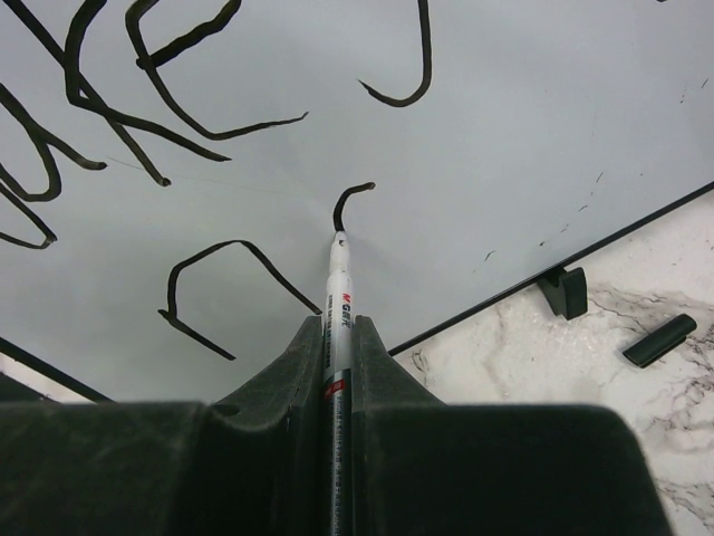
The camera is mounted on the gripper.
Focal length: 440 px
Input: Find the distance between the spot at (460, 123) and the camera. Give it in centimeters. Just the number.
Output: 17
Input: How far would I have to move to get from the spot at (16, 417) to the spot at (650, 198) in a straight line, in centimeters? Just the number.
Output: 28
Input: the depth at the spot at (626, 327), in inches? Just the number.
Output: 10
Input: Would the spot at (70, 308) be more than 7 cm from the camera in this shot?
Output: Yep.
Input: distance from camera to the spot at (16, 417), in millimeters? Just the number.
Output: 36
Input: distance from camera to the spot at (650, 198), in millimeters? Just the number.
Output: 234
